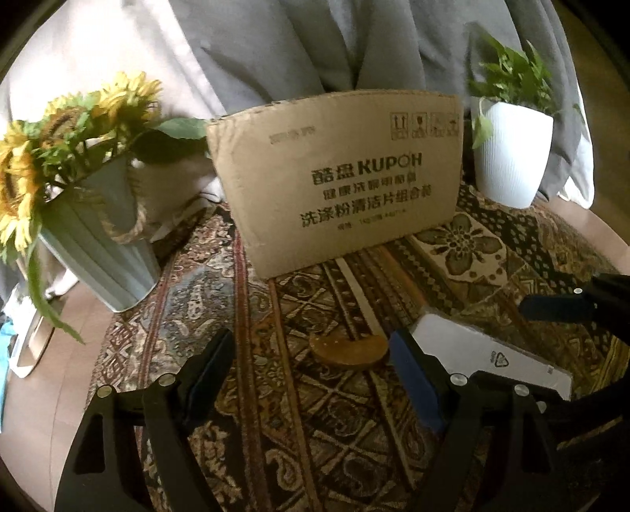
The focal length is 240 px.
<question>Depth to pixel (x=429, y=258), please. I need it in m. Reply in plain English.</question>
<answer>0.210 m.</answer>
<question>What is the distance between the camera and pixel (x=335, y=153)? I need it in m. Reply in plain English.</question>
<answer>Approximately 0.163 m.</answer>
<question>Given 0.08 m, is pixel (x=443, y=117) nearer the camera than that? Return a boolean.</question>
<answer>False</answer>
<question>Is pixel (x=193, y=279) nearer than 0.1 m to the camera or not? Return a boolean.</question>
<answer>False</answer>
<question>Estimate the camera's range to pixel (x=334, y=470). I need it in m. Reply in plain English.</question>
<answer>Roughly 0.097 m from the viewpoint.</answer>
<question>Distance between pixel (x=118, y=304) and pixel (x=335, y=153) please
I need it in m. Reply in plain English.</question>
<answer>Around 0.285 m, point to point.</answer>
